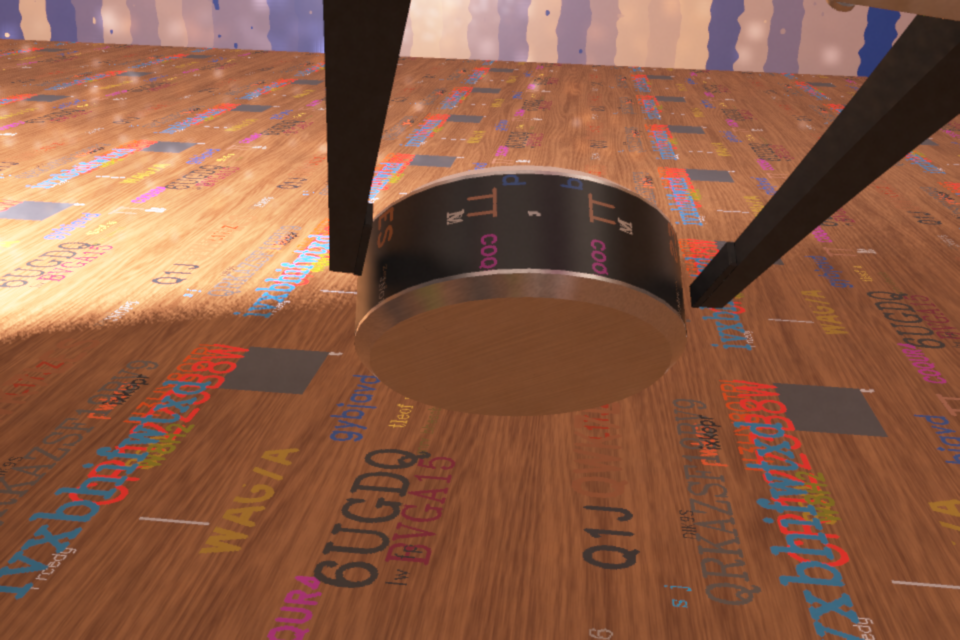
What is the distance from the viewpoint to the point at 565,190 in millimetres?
238

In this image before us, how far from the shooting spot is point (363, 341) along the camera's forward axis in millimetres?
256

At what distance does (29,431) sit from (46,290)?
236mm

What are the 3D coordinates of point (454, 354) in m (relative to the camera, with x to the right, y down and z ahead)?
(-0.006, 0.009, 0.259)

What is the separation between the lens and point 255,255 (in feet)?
2.741

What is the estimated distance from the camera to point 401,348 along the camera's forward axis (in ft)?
0.837

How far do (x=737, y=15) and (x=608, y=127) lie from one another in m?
0.901

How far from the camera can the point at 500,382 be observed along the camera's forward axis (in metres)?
0.275

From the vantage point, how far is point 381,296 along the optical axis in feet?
0.799

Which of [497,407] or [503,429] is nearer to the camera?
[497,407]

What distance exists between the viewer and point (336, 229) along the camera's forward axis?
0.231 m

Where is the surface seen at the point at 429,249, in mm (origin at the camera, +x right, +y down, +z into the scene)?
(-12, -16, 237)

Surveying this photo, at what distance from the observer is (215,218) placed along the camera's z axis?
0.940 metres

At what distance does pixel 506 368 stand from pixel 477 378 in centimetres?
1.0

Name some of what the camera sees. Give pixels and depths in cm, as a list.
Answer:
- can [520, 293]: 22.9 cm

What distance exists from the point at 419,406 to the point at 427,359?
0.315 meters

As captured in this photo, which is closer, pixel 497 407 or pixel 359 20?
pixel 359 20

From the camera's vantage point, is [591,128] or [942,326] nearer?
[942,326]
